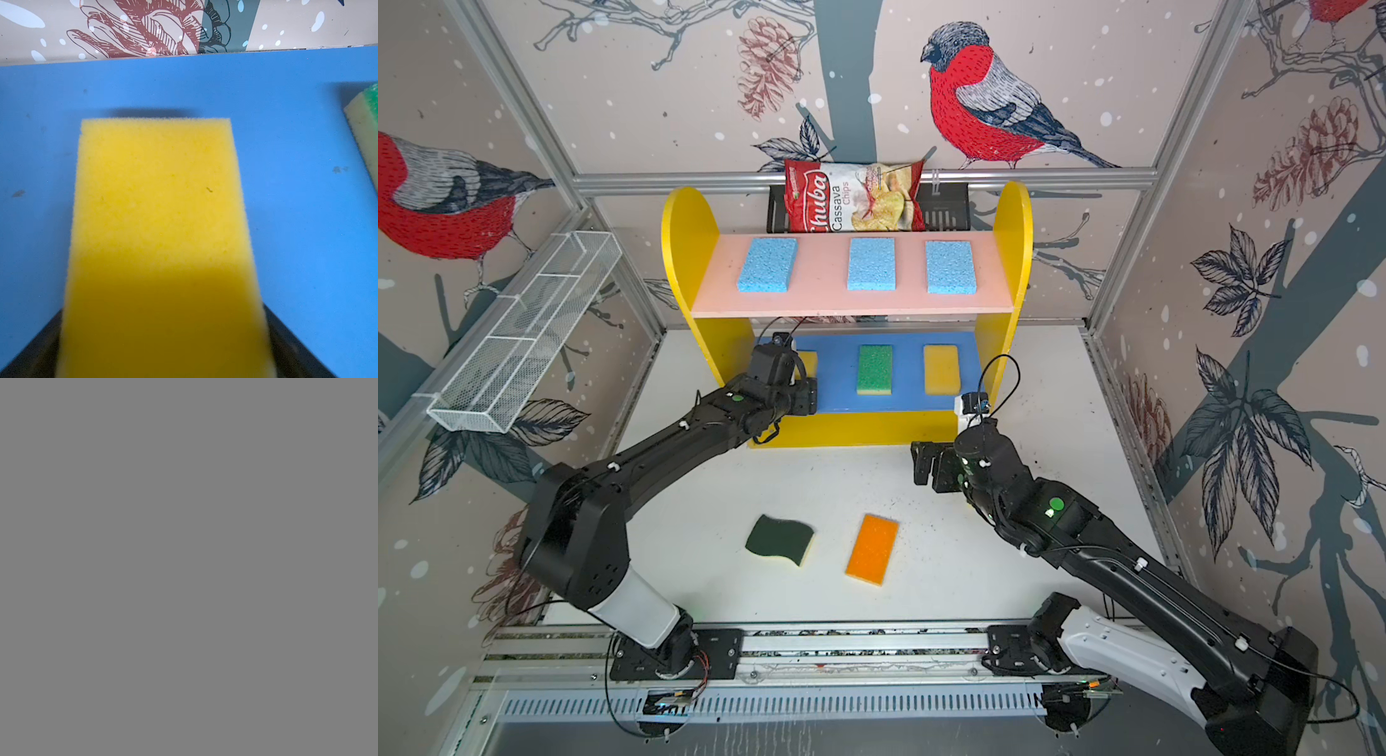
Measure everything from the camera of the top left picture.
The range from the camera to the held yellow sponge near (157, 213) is 0.083 m.
